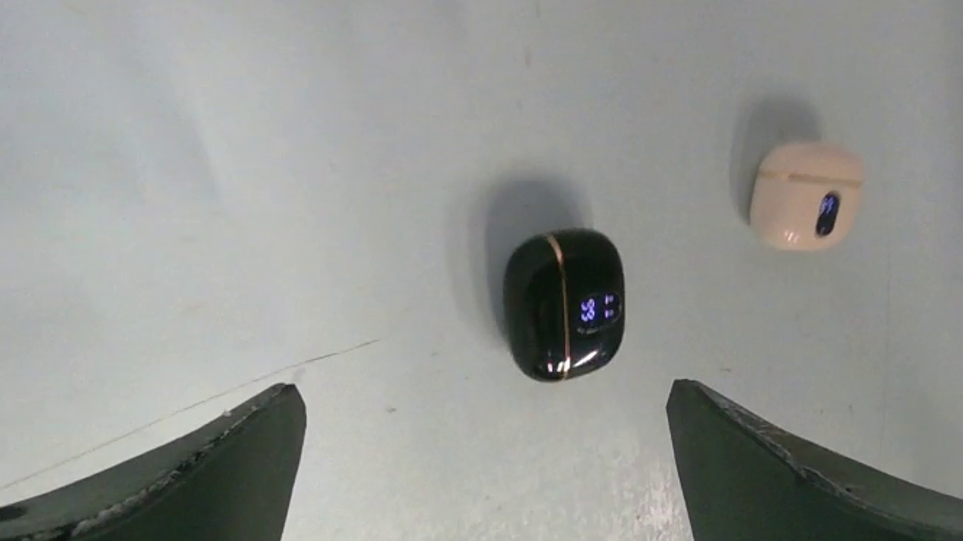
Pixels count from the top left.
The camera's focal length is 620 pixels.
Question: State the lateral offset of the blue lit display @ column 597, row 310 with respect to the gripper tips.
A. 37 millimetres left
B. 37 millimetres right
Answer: B.

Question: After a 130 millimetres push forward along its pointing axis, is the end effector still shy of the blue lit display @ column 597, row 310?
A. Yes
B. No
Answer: B.

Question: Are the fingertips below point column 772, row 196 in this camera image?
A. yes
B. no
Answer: A.

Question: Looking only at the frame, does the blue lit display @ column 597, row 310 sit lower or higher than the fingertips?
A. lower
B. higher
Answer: B.

